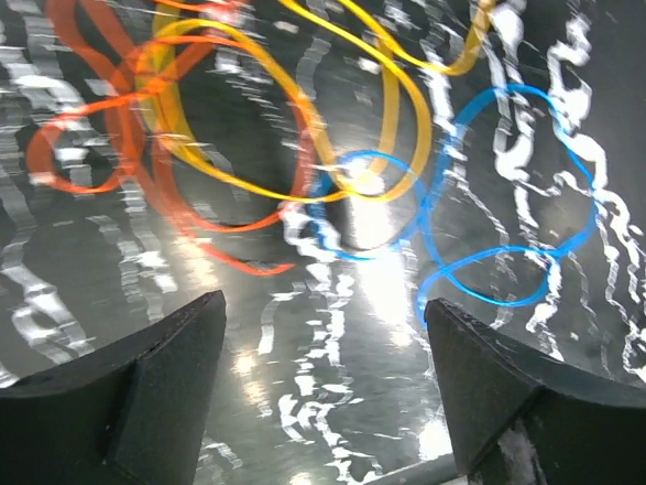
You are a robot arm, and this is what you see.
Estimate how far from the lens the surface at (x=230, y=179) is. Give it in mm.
About 242 millimetres.
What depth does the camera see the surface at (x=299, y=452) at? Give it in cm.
About 28.3 centimetres.
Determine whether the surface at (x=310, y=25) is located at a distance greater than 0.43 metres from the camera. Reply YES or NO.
NO.
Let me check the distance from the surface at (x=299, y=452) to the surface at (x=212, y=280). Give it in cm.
About 13.1 centimetres.
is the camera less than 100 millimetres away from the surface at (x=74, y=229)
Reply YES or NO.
NO.
